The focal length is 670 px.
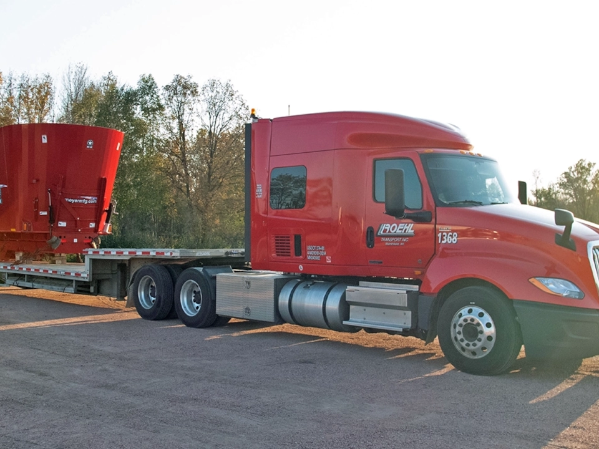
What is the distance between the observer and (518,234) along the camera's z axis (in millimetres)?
7981

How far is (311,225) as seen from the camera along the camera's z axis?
33.6 feet

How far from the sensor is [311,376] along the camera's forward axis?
801 centimetres

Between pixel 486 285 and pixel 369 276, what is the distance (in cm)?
201

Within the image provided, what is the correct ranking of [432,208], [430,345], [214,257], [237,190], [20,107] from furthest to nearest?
[20,107] → [237,190] → [214,257] → [430,345] → [432,208]

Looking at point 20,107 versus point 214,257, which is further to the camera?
point 20,107

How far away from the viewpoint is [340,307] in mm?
9714

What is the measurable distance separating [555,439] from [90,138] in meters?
13.6

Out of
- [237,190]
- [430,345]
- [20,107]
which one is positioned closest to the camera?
[430,345]

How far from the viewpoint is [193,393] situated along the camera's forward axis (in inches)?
278

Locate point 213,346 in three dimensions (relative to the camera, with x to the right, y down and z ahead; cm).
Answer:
(-130, 184, 999)

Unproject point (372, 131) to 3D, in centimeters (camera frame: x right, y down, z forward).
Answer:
(107, -135, 972)

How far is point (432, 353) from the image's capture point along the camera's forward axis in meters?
9.75

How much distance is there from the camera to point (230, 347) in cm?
998

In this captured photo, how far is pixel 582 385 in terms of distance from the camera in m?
7.69

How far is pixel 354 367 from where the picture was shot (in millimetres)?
8584

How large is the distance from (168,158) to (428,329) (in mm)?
32162

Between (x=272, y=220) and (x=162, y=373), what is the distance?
354 cm

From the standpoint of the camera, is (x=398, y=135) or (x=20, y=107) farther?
(x=20, y=107)

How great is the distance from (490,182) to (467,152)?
0.53 metres

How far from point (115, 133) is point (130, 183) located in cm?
2302

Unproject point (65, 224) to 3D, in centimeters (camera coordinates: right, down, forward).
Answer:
(-582, -1, 1637)

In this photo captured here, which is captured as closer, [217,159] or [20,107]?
[217,159]
